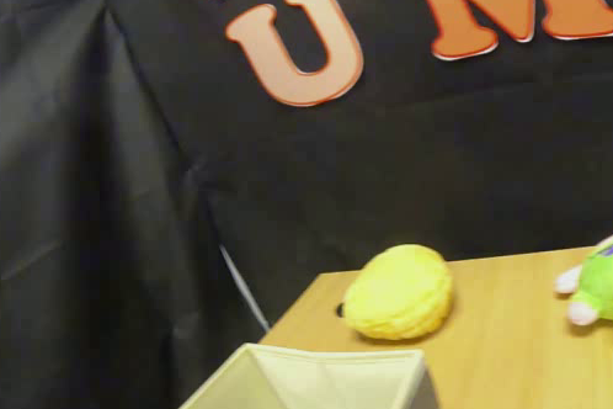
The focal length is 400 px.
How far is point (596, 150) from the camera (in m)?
0.543
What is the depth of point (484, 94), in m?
0.605
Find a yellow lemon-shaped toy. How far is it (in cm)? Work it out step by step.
Position in the image: (398, 295)
Endpoints: (346, 292), (451, 292)
Size in the image = 451 - 346 = 105 px
True size ≈ 15.0 cm
Depth = focal length * true size / size in the image = 400 * 15.0 / 105 = 57.1 cm
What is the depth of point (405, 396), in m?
0.250
